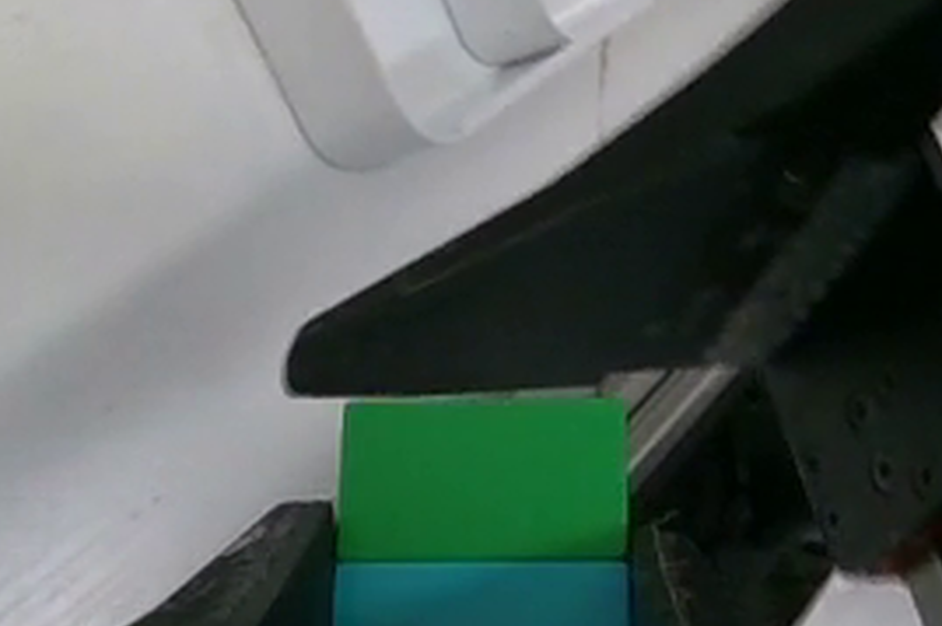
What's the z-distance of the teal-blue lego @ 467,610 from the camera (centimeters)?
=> 14.4 centimeters
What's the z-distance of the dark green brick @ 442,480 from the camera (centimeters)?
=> 15.1 centimeters
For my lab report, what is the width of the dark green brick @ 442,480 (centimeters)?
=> 1.7 centimeters
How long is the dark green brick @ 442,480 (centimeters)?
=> 3.1 centimeters
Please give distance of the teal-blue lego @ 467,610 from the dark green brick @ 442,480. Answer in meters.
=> 0.015 meters
